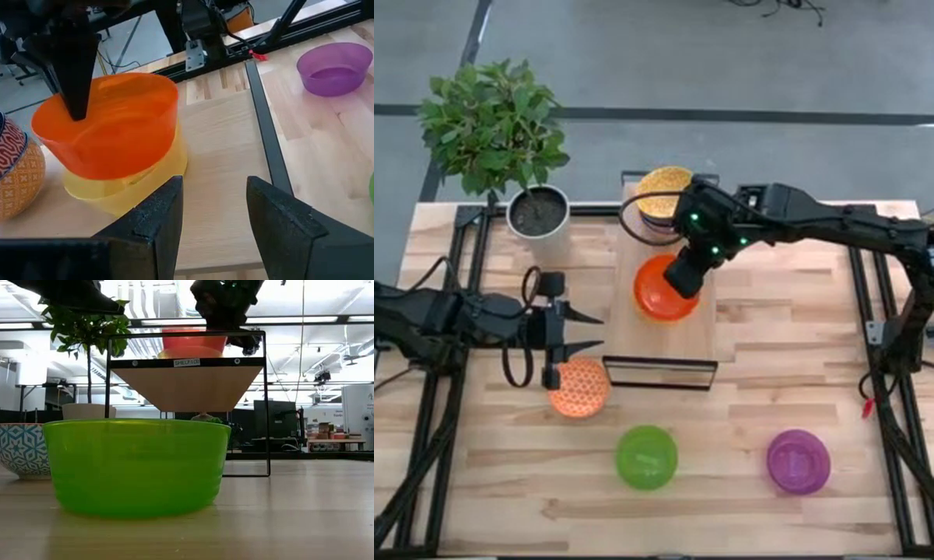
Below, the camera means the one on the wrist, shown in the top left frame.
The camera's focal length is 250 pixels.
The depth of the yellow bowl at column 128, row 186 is 19.8 cm.
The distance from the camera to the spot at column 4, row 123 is 26.0 cm.
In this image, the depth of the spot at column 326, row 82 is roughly 43.6 cm.
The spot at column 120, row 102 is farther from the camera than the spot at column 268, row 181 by 4.1 cm.
